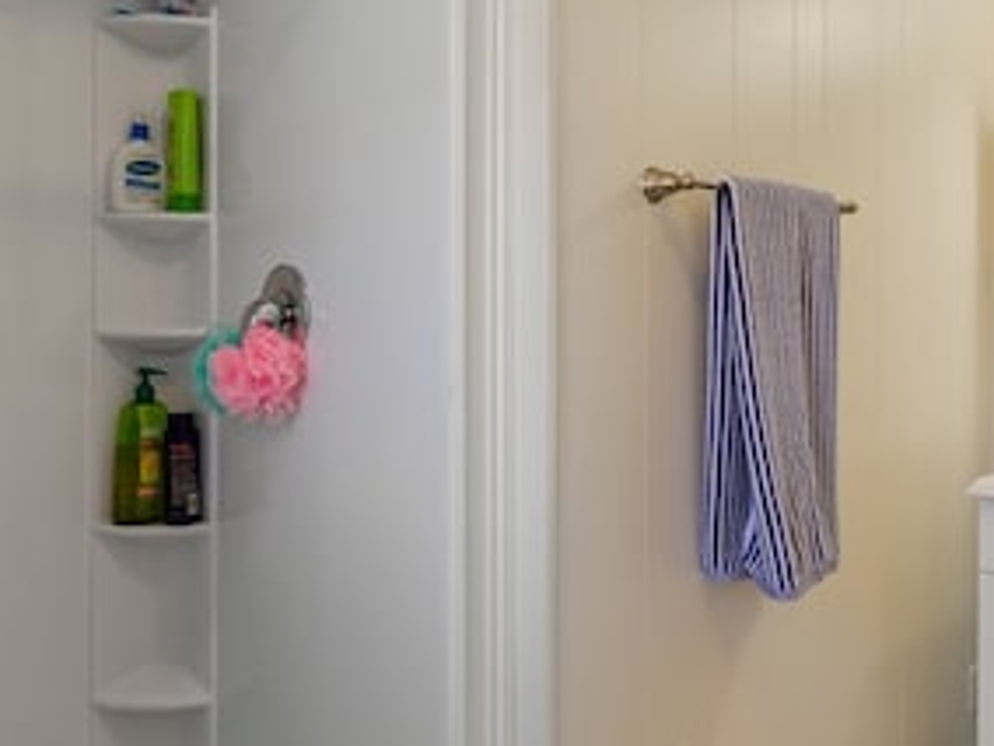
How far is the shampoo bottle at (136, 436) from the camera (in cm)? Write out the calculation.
Edges: (142, 367), (138, 526)
Physical span ≈ 32.0 cm
Apparent span = √((142 − 138)² + (526 − 367)²) = 159 px
Focal length ≈ 990 px
Distance = focal length × physical span / apparent span = 990 × 32.0 / 159 = 199.2 cm
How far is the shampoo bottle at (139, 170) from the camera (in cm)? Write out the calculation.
Edges: (136, 115), (136, 212)
Physical span ≈ 19.5 cm
Apparent span = 212 − 115 = 97 px
Distance = focal length × physical span / apparent span = 990 × 19.5 / 97 = 199.0 cm
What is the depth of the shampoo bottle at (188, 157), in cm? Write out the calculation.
Edges: (185, 87), (185, 212)
Physical span ≈ 24.9 cm
Apparent span = 212 − 87 = 125 px
Distance = focal length × physical span / apparent span = 990 × 24.9 / 125 = 197.2 cm
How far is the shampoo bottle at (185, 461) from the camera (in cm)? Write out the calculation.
Edges: (185, 411), (185, 525)
Physical span ≈ 22.9 cm
Apparent span = 525 − 411 = 114 px
Distance = focal length × physical span / apparent span = 990 × 22.9 / 114 = 198.9 cm
